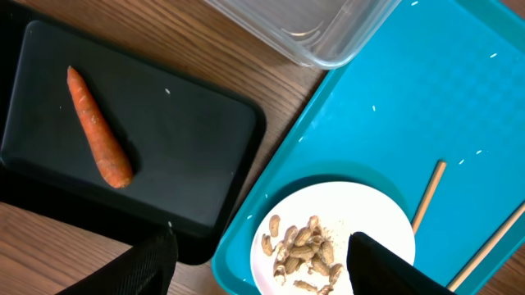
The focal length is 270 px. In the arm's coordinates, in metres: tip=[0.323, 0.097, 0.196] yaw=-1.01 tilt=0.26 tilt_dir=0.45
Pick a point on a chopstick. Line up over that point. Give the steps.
Chopstick: at (489, 245)
Going straight down, the gripper lands at: (257, 144)
Error right in the picture: about 0.281 m
Error up in the picture: about -0.124 m
Picture right, in the arm's axes = (cos(yaw), sin(yaw)) = (cos(-1.01), sin(-1.01)) = (0.532, -0.847)
Picture up, in the arm's axes = (-sin(yaw), cos(yaw)) = (0.847, 0.532)
Move = error right * picture right + error up * picture up = 0.281 * (0.532, -0.847) + (-0.124) * (0.847, 0.532) = (0.044, -0.304) m
New position = tip + move = (0.323, 0.097) + (0.044, -0.304) = (0.367, -0.207) m
Length of the move = sqrt(0.044^2 + (-0.304)^2) = 0.307 m
Lined up already (within 0.02 m)? 0.307 >= 0.02, so no
